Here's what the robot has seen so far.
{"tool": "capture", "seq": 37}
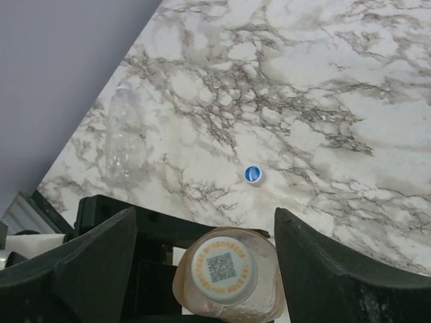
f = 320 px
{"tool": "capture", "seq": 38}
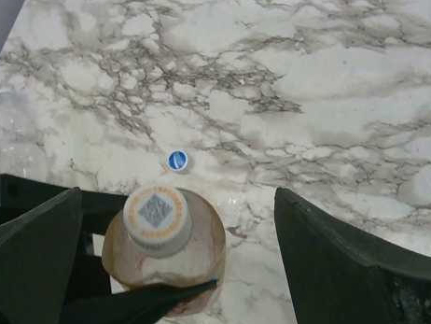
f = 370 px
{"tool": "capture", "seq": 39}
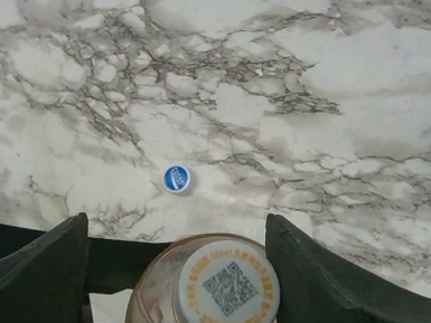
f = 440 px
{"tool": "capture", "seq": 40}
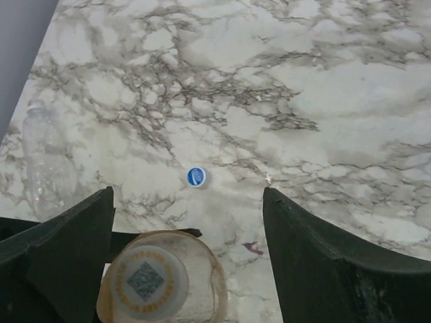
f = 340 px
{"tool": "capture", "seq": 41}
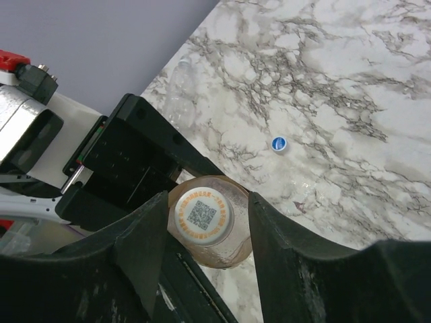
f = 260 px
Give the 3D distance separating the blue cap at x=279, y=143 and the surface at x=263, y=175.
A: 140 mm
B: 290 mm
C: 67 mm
C: 67 mm

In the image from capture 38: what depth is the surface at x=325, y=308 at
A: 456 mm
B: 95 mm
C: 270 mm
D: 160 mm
B: 95 mm

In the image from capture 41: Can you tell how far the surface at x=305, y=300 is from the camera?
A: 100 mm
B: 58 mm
B: 58 mm

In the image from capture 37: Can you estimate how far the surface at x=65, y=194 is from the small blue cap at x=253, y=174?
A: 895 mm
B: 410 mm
B: 410 mm

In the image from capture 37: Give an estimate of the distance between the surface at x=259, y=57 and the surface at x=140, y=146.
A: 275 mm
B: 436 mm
A: 275 mm

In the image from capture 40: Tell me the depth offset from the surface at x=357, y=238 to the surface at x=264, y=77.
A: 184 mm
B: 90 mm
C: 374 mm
C: 374 mm

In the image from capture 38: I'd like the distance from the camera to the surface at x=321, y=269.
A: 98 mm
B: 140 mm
A: 98 mm

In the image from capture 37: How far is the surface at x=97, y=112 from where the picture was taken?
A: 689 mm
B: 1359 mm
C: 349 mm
A: 689 mm

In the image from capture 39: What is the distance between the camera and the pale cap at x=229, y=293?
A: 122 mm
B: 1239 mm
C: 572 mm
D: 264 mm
A: 122 mm

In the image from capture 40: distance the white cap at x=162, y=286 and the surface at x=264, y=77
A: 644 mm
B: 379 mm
B: 379 mm

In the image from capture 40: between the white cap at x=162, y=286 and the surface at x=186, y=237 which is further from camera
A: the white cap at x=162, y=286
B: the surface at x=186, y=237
B: the surface at x=186, y=237

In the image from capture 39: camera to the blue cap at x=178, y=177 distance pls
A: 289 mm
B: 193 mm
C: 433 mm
C: 433 mm

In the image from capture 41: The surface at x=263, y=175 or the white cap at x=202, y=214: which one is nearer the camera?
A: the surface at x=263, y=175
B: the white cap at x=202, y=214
B: the white cap at x=202, y=214

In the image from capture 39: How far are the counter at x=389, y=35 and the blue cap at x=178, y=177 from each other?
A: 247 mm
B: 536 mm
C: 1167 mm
A: 247 mm

